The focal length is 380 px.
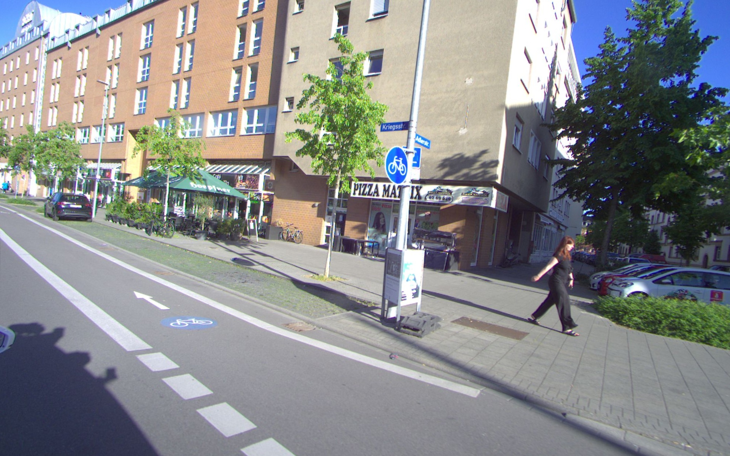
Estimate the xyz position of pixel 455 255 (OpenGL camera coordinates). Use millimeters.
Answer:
(3871, -729, -16310)

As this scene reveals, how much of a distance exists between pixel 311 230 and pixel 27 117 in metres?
53.0

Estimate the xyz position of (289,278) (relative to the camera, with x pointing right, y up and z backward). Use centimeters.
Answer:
(-213, -106, -1028)

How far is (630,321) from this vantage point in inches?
333

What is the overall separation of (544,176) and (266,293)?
21507mm

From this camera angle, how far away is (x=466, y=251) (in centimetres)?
1724

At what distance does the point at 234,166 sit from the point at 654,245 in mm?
64679

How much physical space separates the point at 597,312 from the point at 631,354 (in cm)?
416

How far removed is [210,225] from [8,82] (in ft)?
208

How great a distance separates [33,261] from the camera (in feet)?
29.5

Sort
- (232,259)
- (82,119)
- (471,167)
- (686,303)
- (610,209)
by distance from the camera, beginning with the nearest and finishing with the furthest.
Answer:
(686,303), (232,259), (471,167), (610,209), (82,119)

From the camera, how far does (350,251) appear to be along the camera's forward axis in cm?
2016

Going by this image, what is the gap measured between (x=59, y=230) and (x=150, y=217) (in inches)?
144

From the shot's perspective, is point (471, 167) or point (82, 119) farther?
point (82, 119)

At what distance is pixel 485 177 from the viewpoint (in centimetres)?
1499

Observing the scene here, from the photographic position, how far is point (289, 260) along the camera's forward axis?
13992mm

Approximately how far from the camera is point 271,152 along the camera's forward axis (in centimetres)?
2301

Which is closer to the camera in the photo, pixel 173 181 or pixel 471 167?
pixel 471 167

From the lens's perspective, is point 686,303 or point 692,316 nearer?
point 692,316

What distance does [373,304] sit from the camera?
8038 mm

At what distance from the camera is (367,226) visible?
65.0ft

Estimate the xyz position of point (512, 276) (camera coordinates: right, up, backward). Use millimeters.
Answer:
(6985, -1743, -17966)

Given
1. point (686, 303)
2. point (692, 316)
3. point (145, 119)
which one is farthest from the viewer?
point (145, 119)
